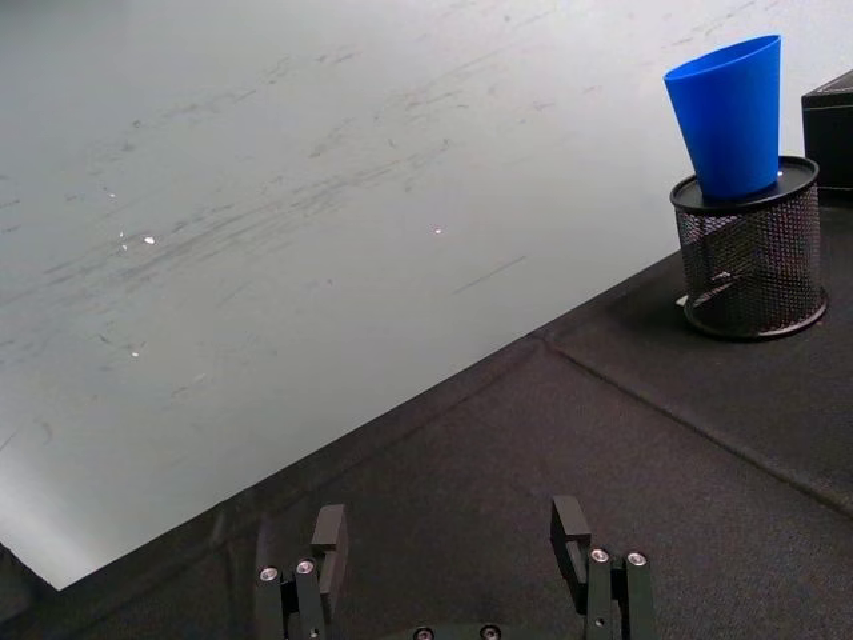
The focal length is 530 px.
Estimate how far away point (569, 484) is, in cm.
30.4
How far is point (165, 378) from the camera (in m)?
0.65
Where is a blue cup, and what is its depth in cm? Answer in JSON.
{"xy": [724, 92], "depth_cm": 29.8}
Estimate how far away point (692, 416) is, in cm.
31.4
